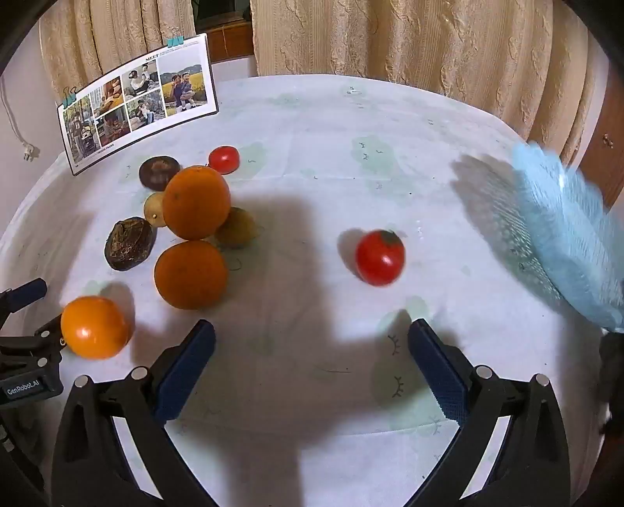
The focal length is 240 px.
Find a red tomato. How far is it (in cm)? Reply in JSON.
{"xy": [380, 252], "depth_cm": 11.1}
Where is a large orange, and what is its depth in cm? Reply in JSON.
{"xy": [195, 197], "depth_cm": 10.1}
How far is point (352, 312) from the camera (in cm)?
11.8
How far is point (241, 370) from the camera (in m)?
0.10
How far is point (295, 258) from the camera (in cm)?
13.8
